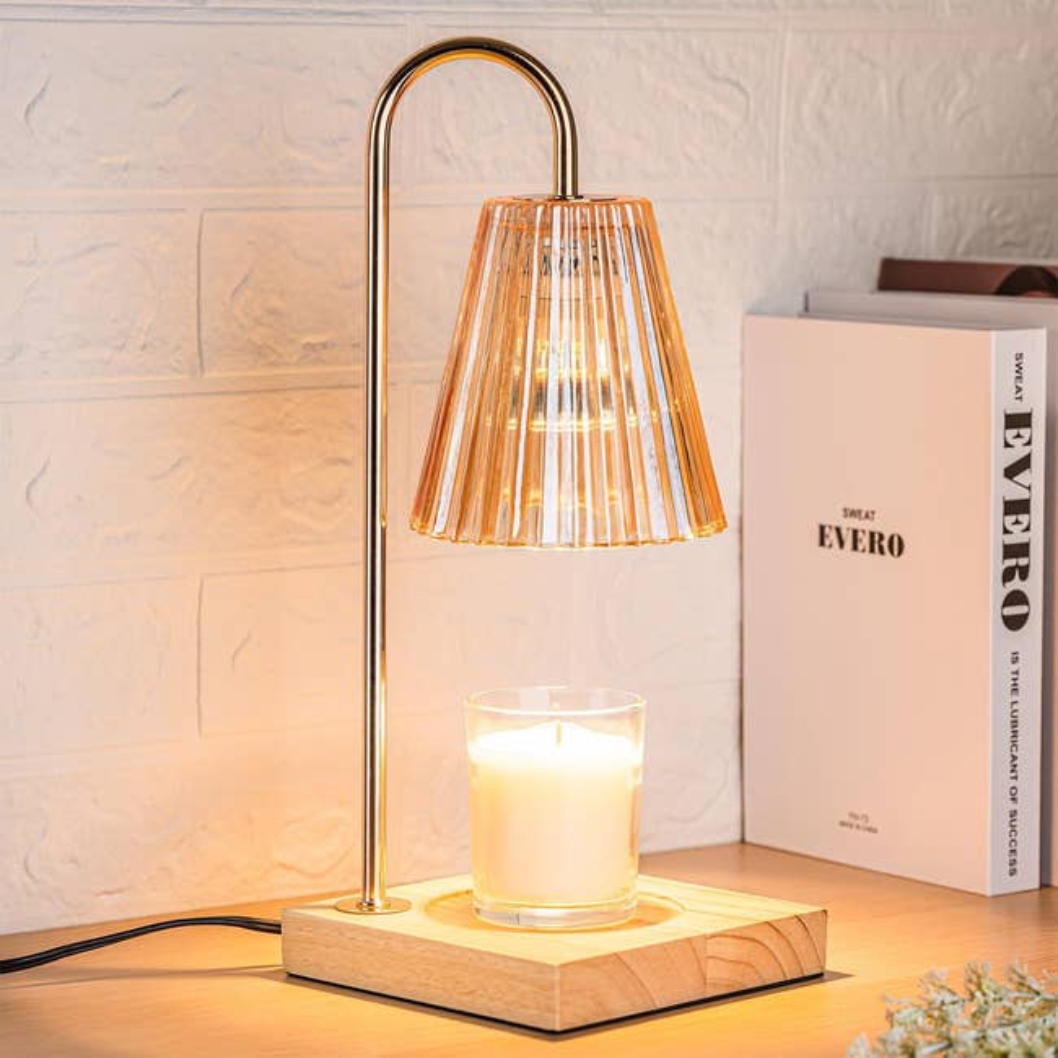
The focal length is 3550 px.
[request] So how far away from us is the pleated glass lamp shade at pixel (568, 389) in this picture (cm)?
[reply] About 125.4 centimetres.
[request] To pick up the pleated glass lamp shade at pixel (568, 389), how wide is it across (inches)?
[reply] About 4.8 inches.
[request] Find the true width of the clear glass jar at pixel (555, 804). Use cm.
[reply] About 6.0 centimetres.
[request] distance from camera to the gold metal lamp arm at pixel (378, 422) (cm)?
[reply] About 130.0 centimetres.
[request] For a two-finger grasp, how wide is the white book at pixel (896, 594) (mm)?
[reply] About 120 millimetres.
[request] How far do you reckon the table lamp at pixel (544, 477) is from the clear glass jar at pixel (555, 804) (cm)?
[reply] About 11.9 centimetres.
